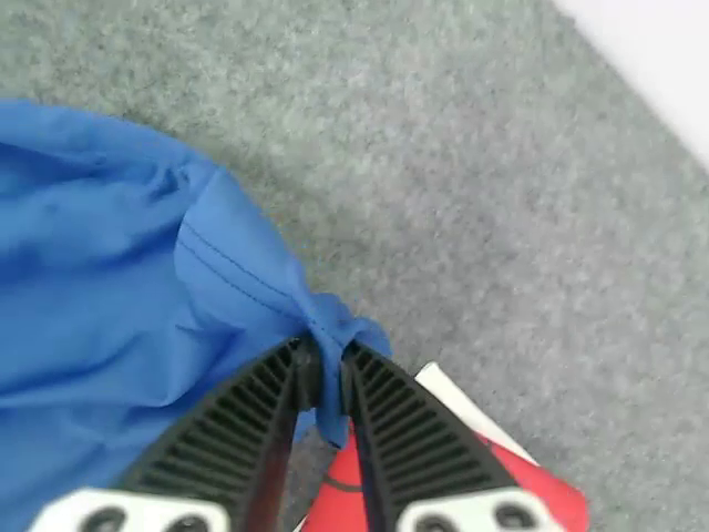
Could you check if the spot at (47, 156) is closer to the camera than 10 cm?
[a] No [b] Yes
a
